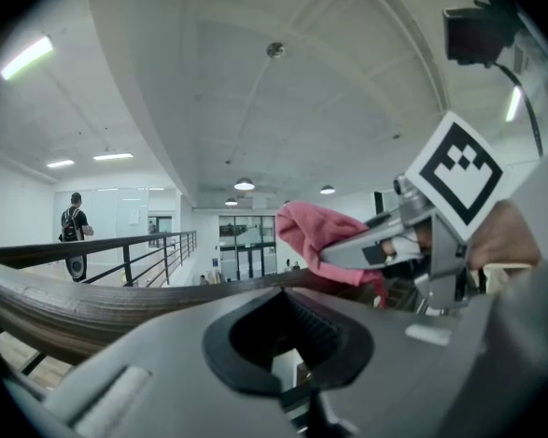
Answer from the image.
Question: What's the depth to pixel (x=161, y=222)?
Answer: about 581.9 centimeters

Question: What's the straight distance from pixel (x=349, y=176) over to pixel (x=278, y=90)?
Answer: about 396.1 centimeters

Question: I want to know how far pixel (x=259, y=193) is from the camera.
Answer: about 615.1 centimeters

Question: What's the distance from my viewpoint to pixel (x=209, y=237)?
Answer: about 661.6 centimeters

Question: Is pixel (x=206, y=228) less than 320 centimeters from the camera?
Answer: nope

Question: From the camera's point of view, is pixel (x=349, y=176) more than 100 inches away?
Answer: yep

